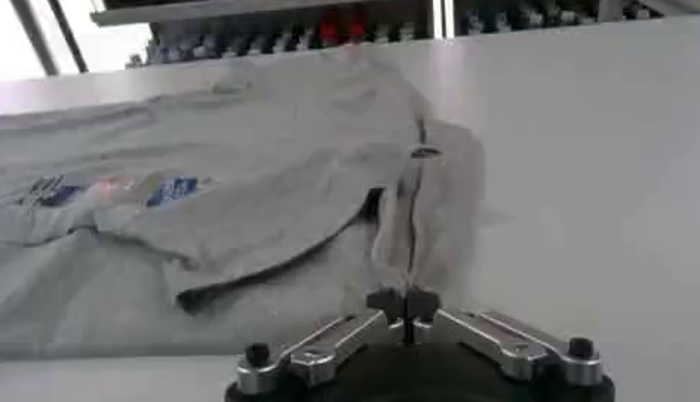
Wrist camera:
What's the camera depth reading for the spot at pixel 672,146? I need it in millimeters. Return JSON.
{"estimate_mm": 328}
More than 110 millimeters between the camera and the spot at pixel 636,269? Return JSON.
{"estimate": true}
How much extra distance from the camera does the spot at pixel 125,34 have compared with the spot at pixel 9,111? I need it in millimeters. Return JSON.
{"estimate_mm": 1469}
